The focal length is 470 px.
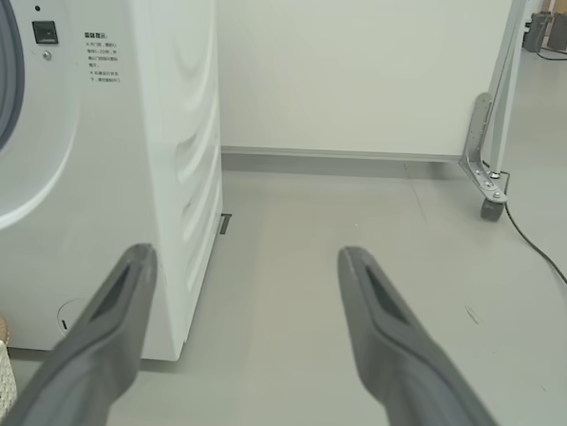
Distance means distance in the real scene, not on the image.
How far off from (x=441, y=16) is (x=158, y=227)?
77.1 centimetres

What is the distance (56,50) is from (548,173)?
122.4cm

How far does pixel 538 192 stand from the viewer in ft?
3.865

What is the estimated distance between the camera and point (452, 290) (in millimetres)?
840

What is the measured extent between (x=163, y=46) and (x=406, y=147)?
0.754m

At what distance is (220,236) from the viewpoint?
0.951 meters

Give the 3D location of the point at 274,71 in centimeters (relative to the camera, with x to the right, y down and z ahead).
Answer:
(-2.6, -30.5, 103.3)

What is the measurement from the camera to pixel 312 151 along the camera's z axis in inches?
44.54

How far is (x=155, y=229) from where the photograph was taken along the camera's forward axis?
1.662ft

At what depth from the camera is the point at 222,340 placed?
0.700 meters

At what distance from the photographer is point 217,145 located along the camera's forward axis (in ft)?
2.986

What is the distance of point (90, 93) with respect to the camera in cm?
43.5

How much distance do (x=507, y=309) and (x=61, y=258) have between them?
70.0cm

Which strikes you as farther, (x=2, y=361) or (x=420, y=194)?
(x=420, y=194)

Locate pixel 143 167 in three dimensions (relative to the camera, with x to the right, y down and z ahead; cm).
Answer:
(-14.5, -4.8, 46.9)

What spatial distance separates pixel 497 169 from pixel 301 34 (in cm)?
56.2

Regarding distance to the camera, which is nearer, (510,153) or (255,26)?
(255,26)

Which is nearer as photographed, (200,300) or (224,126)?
(200,300)

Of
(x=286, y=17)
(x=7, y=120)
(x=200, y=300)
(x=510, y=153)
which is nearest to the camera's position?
(x=7, y=120)

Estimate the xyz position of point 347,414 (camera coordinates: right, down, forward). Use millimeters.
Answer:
(82, 262, 603)

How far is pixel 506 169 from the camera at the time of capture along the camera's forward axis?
4.224 feet

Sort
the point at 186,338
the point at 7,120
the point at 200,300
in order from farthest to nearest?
the point at 200,300 → the point at 186,338 → the point at 7,120

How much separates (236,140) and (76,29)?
2.314 feet
